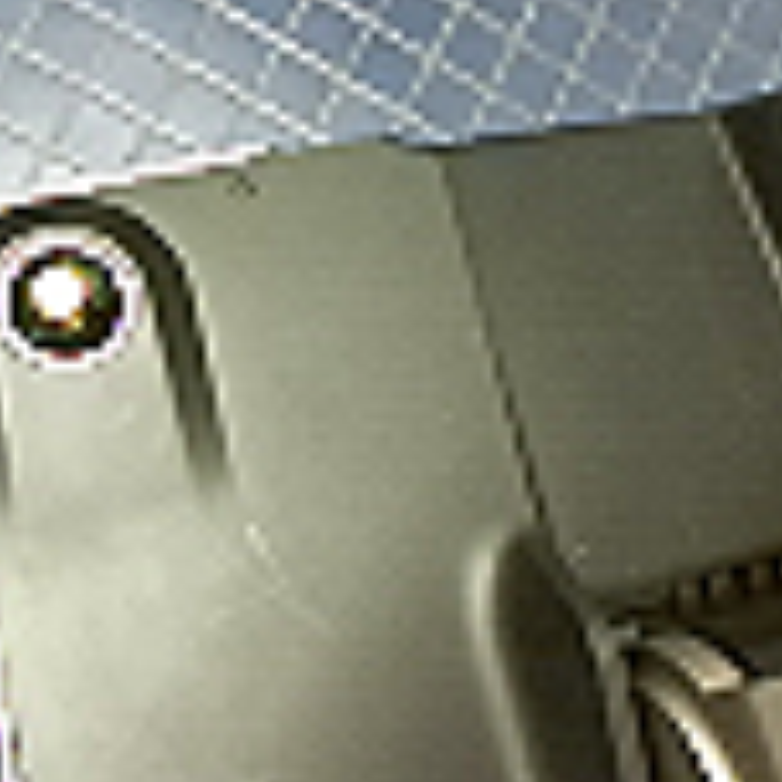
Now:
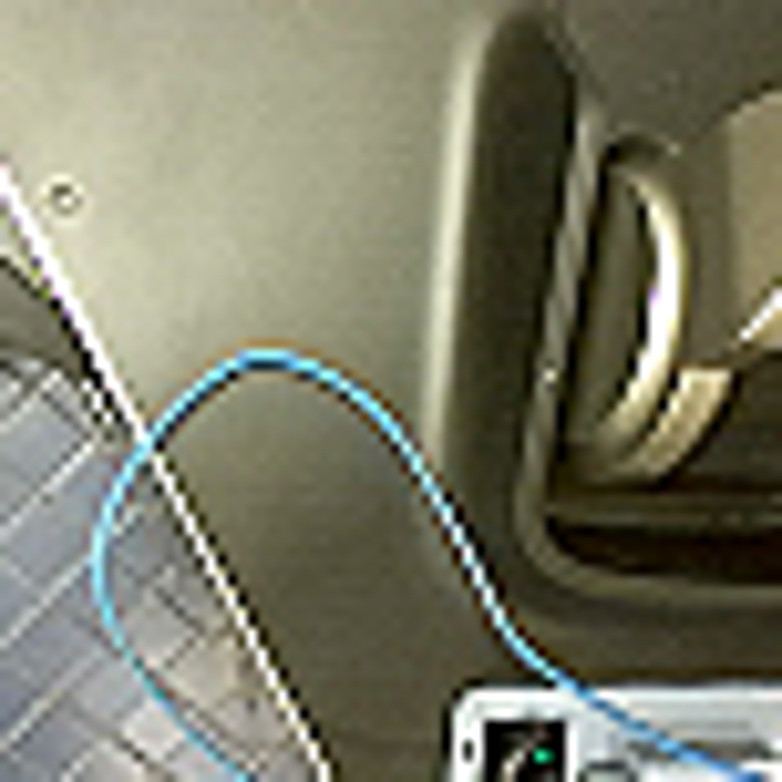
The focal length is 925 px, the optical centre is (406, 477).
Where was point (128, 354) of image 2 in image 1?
out of view
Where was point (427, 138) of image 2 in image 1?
[463, 694]
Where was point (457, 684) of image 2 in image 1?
out of view
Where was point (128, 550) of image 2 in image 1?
out of view
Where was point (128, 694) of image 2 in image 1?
out of view
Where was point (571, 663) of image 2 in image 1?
out of view
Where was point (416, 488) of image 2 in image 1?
out of view
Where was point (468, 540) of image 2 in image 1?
out of view
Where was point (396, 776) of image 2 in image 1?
out of view
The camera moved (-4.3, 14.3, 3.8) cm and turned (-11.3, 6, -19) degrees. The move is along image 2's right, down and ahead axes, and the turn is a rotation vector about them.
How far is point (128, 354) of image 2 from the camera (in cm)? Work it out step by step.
Same point in image 1: out of view, so can't triangulate
Depth by eye ≈ 33.4 cm
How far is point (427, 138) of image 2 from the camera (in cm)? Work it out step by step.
Same point in image 1: (463, 694)
Lens distortion: small
Without the rotation = (463, 694) rotated by (11.3, -6, 19) degrees = (325, 502)
Shift in y = 502 - 138 = 364 px
Pixels from centre = 502 - 477 = 25 px
Depth = (focal length * move down - pixels from centre * move ahead) / shift = (925 * 14.3 - 25 * 3.8) / 364 = (13227.5 - 95) / 364 = 13132.5 / 364 = 36.1 cm
